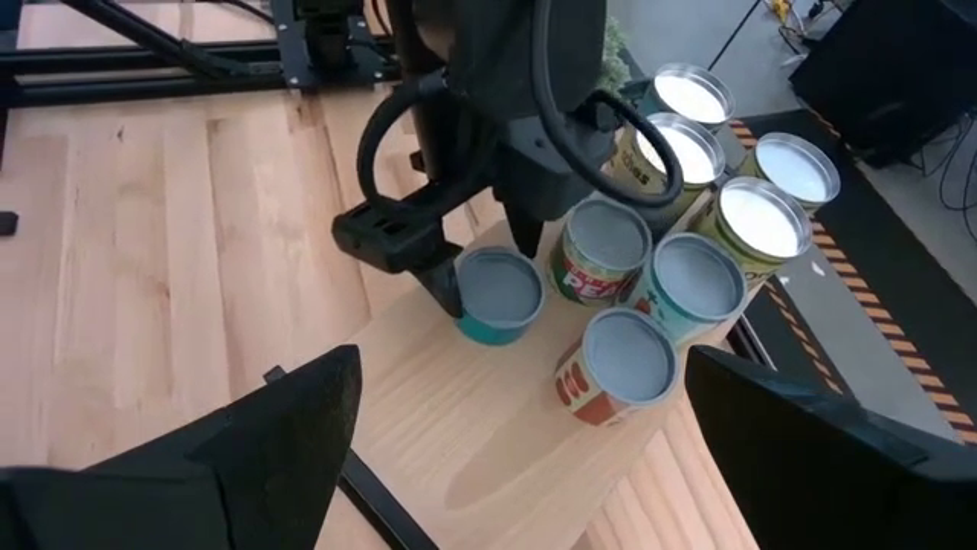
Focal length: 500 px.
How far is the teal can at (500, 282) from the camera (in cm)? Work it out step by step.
Real size ≈ 7.0 cm
Edge pixels: (499, 344), (502, 248)
Apparent size = sqrt((502 - 499)^2 + (344 - 248)^2) = 96 px
Depth = focal length * real size / apparent size = 500 * 7.0 / 96 = 36.5 cm
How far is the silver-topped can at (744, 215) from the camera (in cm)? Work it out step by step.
Real size ≈ 6.3 cm
Edge pixels: (719, 190), (788, 259)
Apparent size = sqrt((788 - 719)^2 + (259 - 190)^2) = 98 px
Depth = focal length * real size / apparent size = 500 * 6.3 / 98 = 32.1 cm
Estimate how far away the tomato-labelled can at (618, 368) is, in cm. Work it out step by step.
Real size ≈ 8.2 cm
Edge pixels: (573, 414), (660, 327)
Apparent size = sqrt((660 - 573)^2 + (414 - 327)^2) = 123 px
Depth = focal length * real size / apparent size = 500 * 8.2 / 123 = 33.3 cm
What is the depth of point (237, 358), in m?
0.463
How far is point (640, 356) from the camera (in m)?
0.316
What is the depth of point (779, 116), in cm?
220.5
